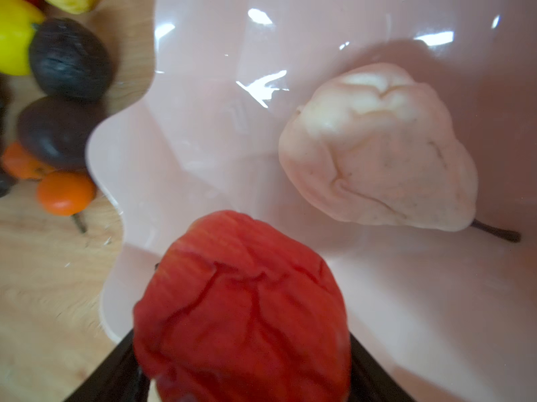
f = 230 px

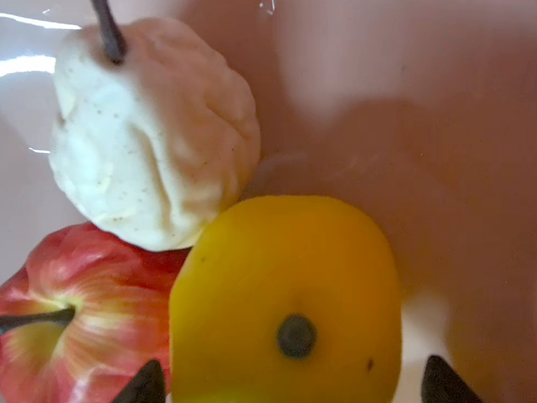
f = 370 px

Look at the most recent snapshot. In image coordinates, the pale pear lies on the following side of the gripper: left.
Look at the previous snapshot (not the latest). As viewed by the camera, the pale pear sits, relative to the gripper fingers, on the right.
